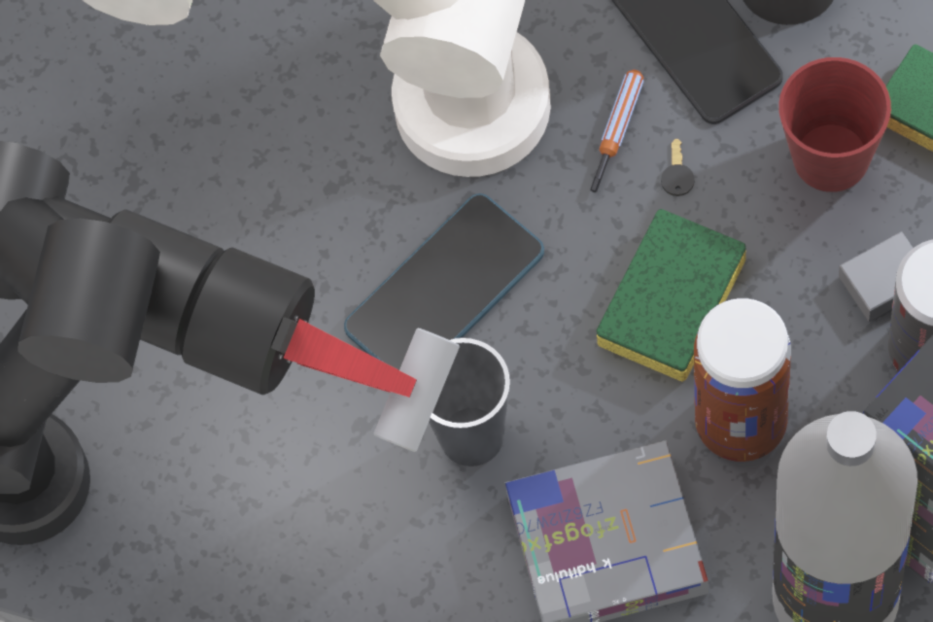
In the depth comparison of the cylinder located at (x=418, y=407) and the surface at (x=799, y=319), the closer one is the cylinder located at (x=418, y=407).
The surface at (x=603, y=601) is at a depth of 8 ft.
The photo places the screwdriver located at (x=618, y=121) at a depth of 8 ft.
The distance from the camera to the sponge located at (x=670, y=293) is 8 ft.
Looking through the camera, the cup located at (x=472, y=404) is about 8 ft away.
